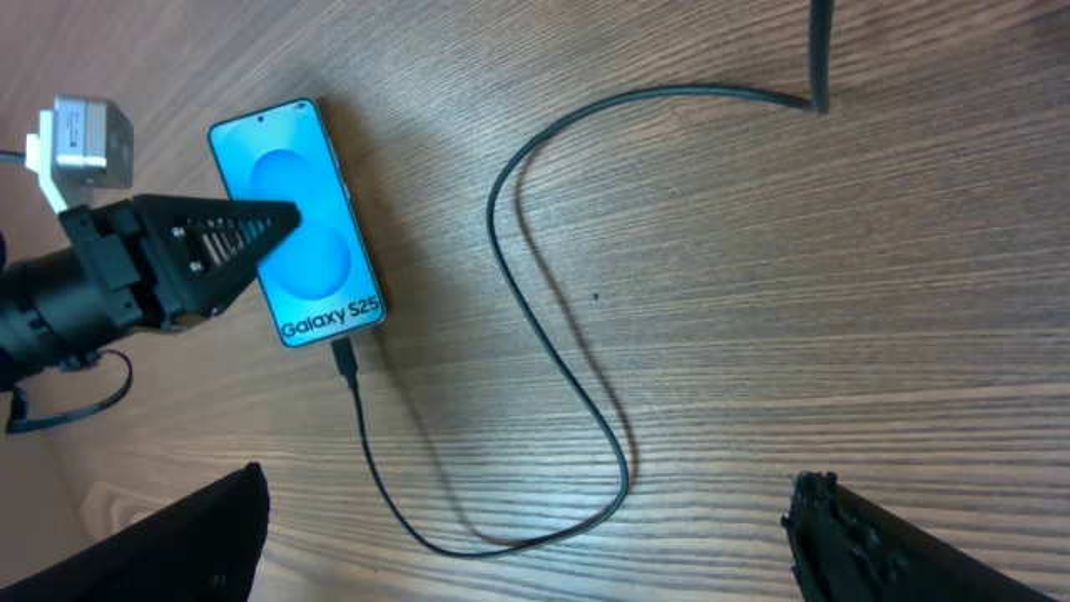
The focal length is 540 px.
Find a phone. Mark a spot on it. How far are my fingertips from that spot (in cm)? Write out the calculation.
Where the fingertips would meet: pixel (528, 498), depth ≈ 9.5 cm
Phone: pixel (276, 159), depth ≈ 32.7 cm
Forward = object depth - fingertip depth = 32.7 - 9.5 = 23.2 cm
Right of the fingertips ≈ -15.3 cm
Down from the fingertips ≈ -11.9 cm
Distance = √(forward² + right² + down²) = √(23.2² + (-15.3)² + (-11.9)²) = 30.2 cm
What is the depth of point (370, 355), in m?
0.371
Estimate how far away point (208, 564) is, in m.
0.078
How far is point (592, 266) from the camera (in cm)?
26.8
